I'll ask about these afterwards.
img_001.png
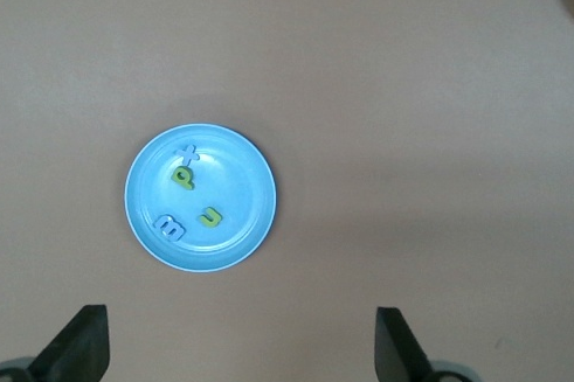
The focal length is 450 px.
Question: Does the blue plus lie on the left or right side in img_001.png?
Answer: Left.

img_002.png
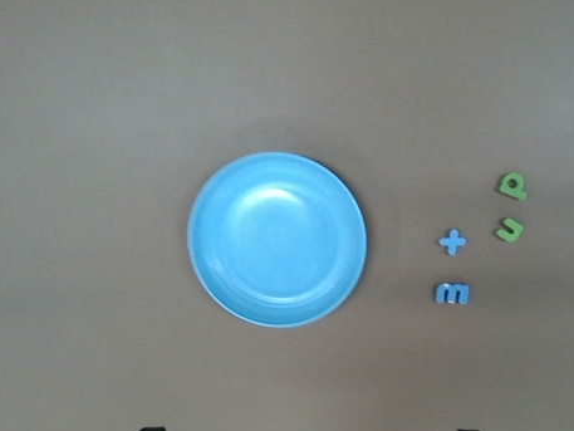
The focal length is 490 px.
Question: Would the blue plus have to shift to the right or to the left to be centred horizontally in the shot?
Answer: Left.

